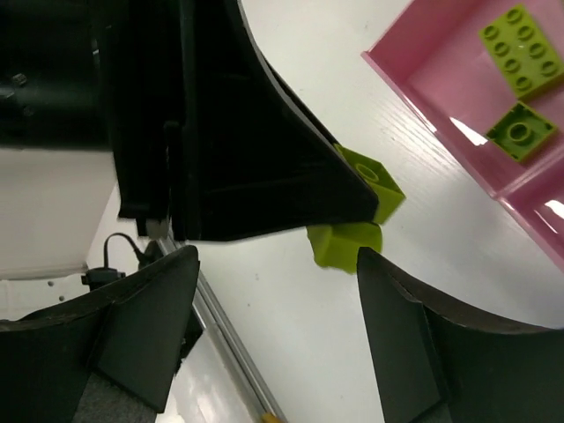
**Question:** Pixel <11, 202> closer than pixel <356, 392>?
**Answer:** no

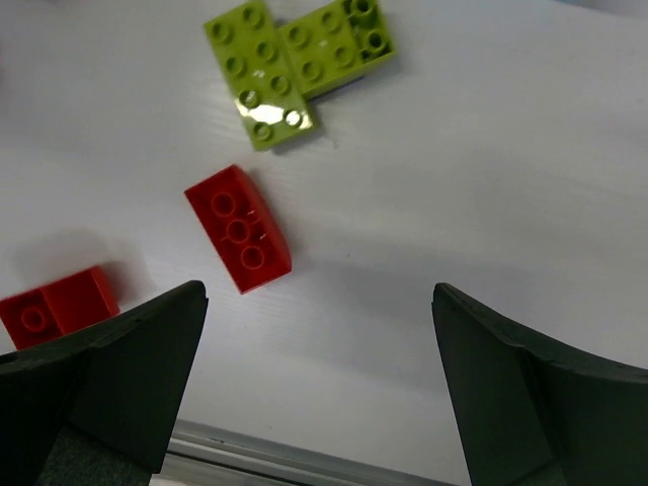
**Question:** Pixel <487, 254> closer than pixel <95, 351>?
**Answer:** no

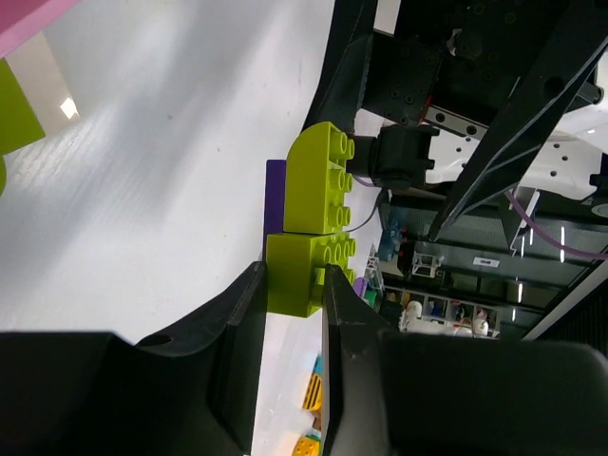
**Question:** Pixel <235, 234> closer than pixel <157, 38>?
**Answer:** no

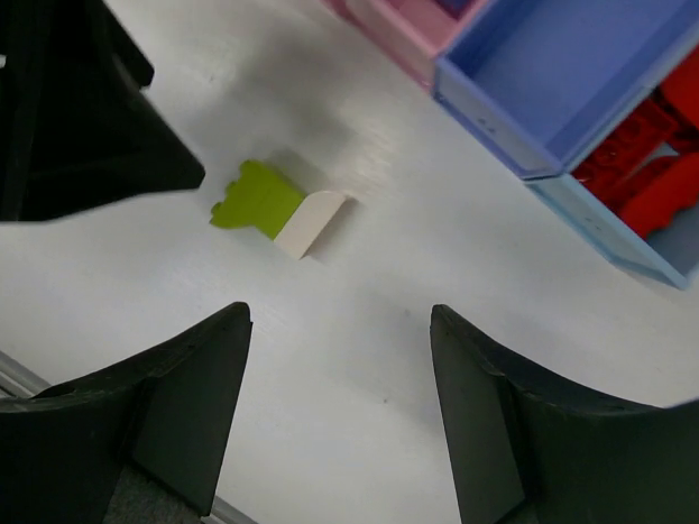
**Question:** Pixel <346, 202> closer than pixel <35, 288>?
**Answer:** yes

